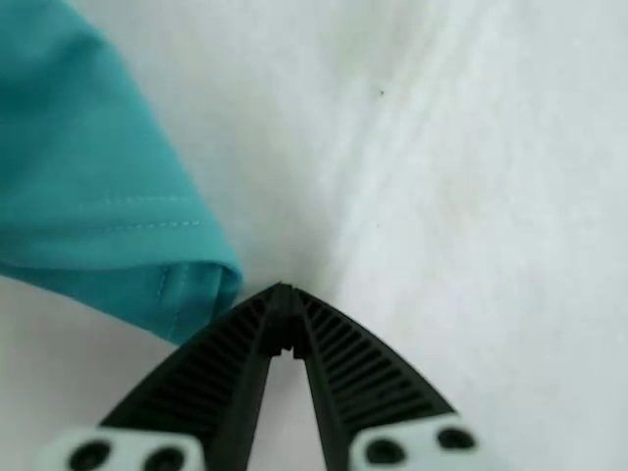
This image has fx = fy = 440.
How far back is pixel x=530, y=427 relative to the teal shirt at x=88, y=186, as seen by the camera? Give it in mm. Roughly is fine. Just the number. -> 42
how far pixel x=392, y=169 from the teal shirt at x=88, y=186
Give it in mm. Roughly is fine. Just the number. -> 79
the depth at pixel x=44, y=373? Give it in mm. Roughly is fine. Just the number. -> 143
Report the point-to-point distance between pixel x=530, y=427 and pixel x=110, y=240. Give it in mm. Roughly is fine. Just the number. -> 142
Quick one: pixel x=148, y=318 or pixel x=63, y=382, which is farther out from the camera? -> pixel x=63, y=382
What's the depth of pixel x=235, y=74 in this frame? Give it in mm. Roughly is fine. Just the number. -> 119
